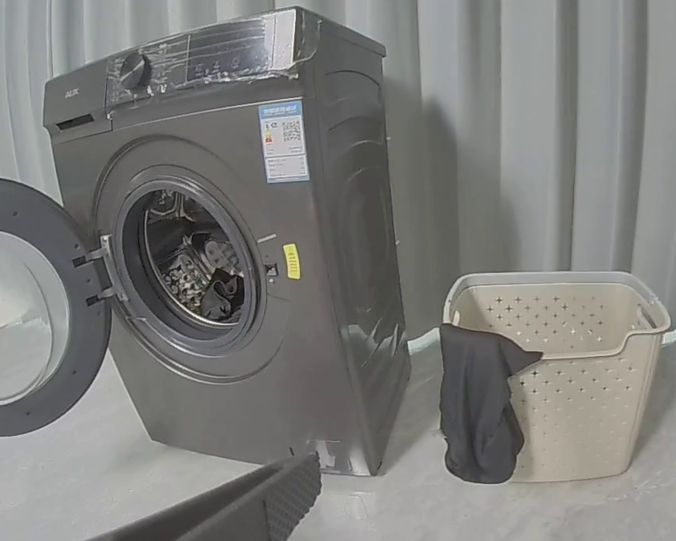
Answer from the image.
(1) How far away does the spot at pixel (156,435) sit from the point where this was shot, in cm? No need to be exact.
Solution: 102
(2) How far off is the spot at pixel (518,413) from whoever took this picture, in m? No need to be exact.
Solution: 0.63
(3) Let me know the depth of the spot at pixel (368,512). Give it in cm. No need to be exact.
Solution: 74
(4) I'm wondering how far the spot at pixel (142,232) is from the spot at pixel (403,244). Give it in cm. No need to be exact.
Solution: 64
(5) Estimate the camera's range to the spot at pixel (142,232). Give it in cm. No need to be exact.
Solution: 86
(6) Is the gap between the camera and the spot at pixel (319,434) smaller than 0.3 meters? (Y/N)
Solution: N
